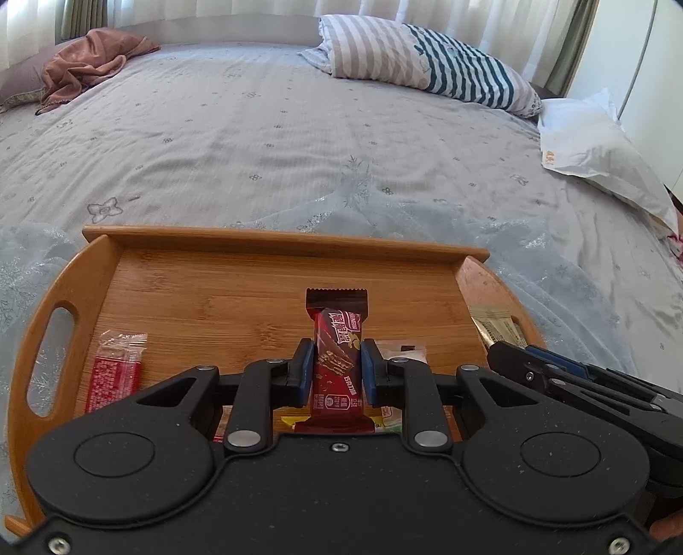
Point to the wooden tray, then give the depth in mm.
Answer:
[214,282], 226 mm

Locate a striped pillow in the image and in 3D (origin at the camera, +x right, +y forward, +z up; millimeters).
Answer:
[427, 68], at (276, 843, 636)

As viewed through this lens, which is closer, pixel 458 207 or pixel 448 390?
pixel 448 390

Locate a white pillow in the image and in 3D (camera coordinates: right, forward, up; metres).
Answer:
(598, 150), at (0.680, 0.590, 0.314)

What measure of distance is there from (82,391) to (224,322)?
116 millimetres

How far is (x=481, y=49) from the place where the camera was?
1.137 m

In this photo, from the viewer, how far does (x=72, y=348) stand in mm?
152

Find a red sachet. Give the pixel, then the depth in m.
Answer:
(113,372), 0.154 m

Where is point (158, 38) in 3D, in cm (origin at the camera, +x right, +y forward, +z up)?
(-81.5, 96.7, 103.5)

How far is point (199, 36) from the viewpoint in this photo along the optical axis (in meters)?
1.018

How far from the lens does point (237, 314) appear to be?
0.212 meters

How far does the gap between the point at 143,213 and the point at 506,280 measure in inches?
14.55

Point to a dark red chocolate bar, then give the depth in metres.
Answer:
(336,359), 0.142 metres

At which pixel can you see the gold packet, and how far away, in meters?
(495,327), 0.235 meters

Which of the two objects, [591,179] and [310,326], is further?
[591,179]

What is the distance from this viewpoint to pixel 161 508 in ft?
0.115

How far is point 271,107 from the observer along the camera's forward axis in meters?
0.521

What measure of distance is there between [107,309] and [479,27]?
5.504 feet

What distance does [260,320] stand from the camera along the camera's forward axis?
213mm

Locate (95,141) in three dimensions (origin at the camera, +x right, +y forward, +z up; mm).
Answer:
(-385, 360, 201)

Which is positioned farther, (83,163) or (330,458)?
(83,163)

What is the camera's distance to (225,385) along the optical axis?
0.091 metres

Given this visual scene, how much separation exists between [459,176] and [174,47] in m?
1.305
